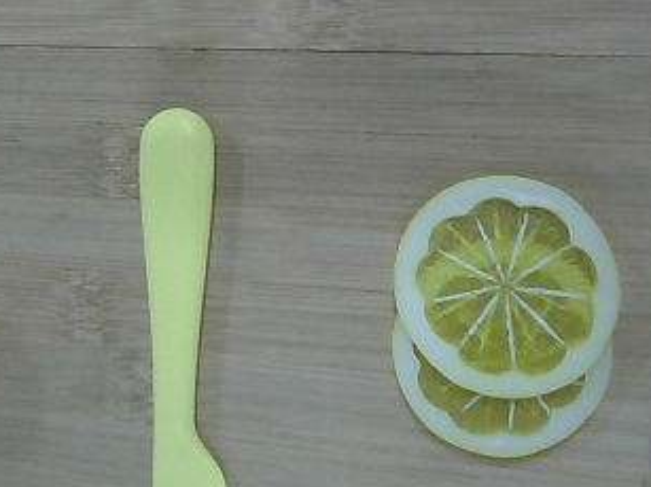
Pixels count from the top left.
How far is the spot at (136, 272) from where the picture was taken?
=> 11.6 in
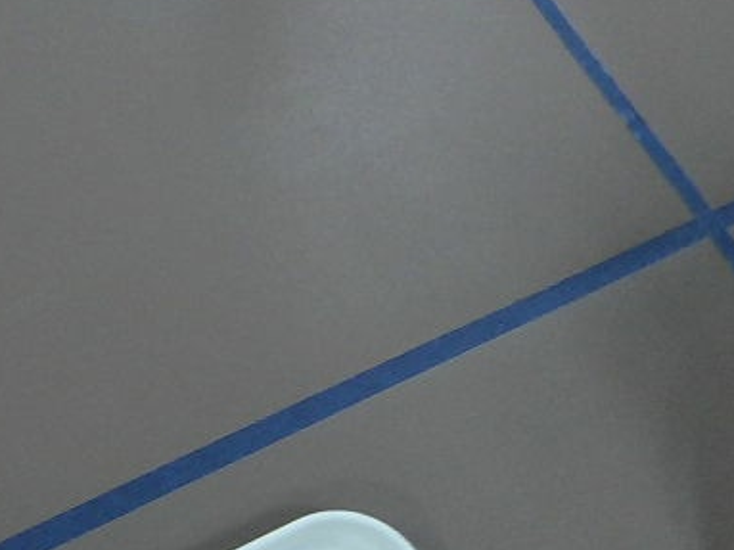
How far is the spot at (424, 23) from where the picture was taken?
=> 16.4 in
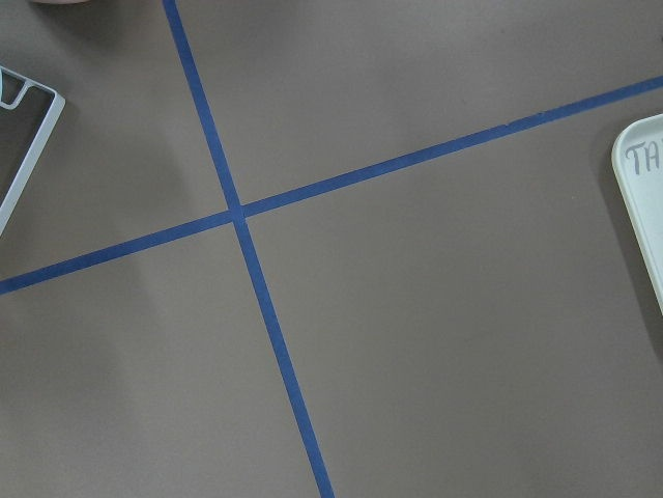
How far is the spot at (496, 226) from where the picture was taken?
=> 15.5 in
